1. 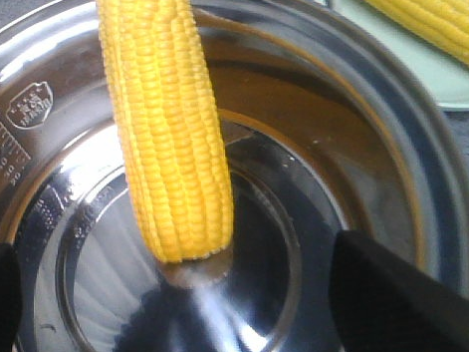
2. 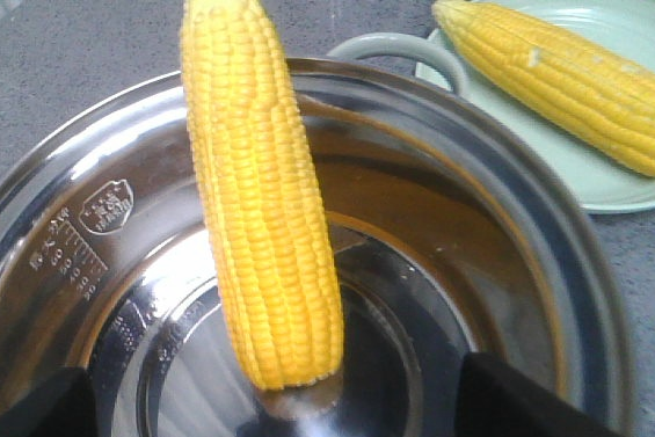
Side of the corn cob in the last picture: right.
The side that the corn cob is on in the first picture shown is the right.
